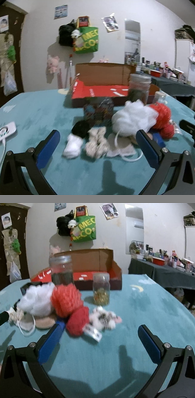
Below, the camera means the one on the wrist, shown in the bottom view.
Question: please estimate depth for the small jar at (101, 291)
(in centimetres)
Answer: 22

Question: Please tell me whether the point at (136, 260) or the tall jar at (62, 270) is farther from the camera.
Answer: point at (136, 260)

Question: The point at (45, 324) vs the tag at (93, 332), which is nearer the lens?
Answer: tag at (93, 332)

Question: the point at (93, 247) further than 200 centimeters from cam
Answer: No

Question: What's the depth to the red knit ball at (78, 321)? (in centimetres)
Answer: 15

